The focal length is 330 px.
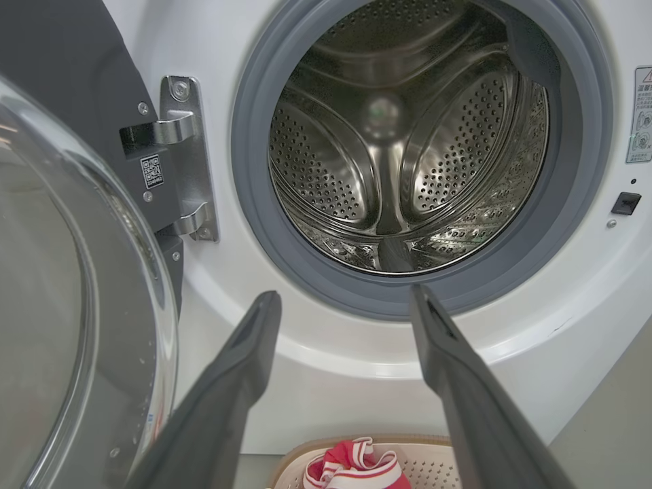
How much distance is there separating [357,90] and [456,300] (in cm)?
39.5

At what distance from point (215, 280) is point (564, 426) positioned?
1.717 feet

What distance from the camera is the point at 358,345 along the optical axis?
398 millimetres

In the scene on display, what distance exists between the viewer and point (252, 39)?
0.782 ft

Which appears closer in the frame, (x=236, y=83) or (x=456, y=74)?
(x=236, y=83)

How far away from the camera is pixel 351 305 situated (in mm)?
368

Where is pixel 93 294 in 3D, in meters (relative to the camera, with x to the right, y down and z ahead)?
(-0.133, 0.029, 0.198)

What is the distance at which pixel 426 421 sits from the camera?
44.2cm

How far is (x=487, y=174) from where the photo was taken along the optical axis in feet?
2.01

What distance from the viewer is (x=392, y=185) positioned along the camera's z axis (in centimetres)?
66.0

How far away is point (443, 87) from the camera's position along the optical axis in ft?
1.77

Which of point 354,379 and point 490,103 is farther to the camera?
point 490,103

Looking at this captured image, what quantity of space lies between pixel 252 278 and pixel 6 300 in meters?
0.21

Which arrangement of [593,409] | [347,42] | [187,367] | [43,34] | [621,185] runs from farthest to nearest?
[593,409] → [347,42] → [187,367] → [621,185] → [43,34]

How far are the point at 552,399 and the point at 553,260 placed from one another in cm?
21.7

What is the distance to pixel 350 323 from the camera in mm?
384

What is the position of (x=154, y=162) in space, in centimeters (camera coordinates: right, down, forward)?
(-11.8, -5.6, 23.5)

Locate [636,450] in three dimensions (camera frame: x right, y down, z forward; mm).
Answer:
(553, 372, 528)

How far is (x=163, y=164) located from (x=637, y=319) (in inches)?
19.66

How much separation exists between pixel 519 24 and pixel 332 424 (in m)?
0.49

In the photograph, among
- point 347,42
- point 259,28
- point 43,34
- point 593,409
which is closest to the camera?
point 43,34

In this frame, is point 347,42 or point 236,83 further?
point 347,42

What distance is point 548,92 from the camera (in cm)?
29.6
